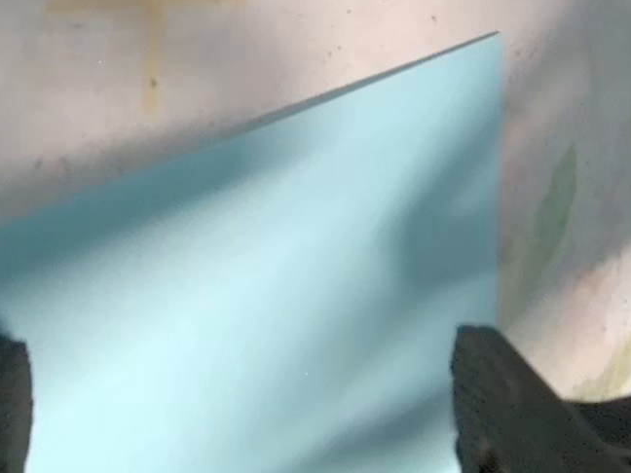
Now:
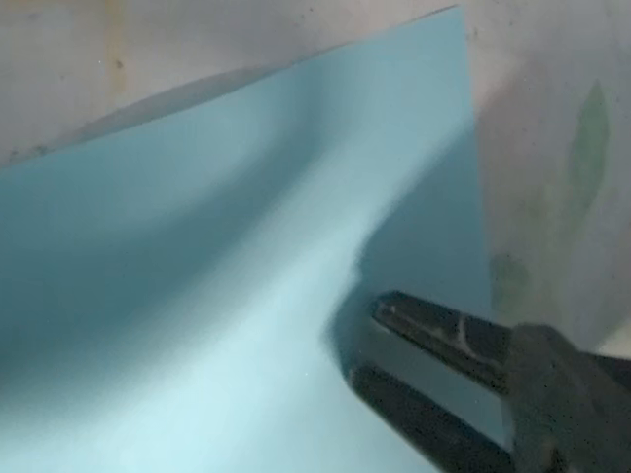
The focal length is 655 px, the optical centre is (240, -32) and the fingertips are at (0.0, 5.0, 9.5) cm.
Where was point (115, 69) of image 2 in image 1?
[149, 88]
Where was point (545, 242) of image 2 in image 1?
[507, 290]
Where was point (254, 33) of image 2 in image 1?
[284, 65]
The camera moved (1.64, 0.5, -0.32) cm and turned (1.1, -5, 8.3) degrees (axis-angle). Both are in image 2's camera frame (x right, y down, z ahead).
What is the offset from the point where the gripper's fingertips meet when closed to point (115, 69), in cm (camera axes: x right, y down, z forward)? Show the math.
Same point in image 1: (149, 88)
Lens distortion: small
With the camera's turn undone = (149, 88) rotated by (-1.1, 5, -8.3) degrees = (225, 108)
Disparity in x = 225 − 115 = 110 px
Pixels from centre = 225 − 240 = -15 px
Depth = (focal length × move right − pixels from centre × move ahead) / disparity = (655 × 1.64 − (-15) × (-0.32)) / 110 = (1074.2 − 4.8) / 110 = 1069.4 / 110 = 9.7 cm
Right of the camera = (x − centre x) × depth / focal length = (115 − 240) × 9.7 / 655 = -1.9 cm
Down from the camera = (y − centre y) × depth / focal length = (69 − (-32)) × 9.7 / 655 = 1.5 cm
Offset = (right, down, depth) − fingertips = (-1.9, 1.5, 9.7) − (0.0, 5.0, 9.5) = (-1.9, -3.5, 0.2) cm
Between the fingers? no
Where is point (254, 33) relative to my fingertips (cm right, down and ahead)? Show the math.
Same point in image 1: (284, 65)
Lens distortion: small
With the camera's turn undone = (284, 65) rotated by (-1.1, 5, -8.3) degrees = (357, 67)
Disparity in x = 357 − 254 = 103 px
Pixels from centre = 357 − 240 = 117 px
Depth = (focal length × move right − pixels from centre × move ahead) / disparity = (655 × 1.64 − 117 × (-0.32)) / 103 = (1074.2 − (-37.44)) / 103 = 1111.64 / 103 = 10.8 cm
Right of the camera = (x − centre x) × depth / focal length = (254 − 240) × 10.8 / 655 = 0.2 cm
Down from the camera = (y − centre y) × depth / focal length = (33 − (-32)) × 10.8 / 655 = 1.1 cm
Offset = (right, down, depth) − fingertips = (0.2, 1.1, 10.8) − (0.0, 5.0, 9.5) = (0.2, -3.9, 1.3) cm
Between the fingers? no
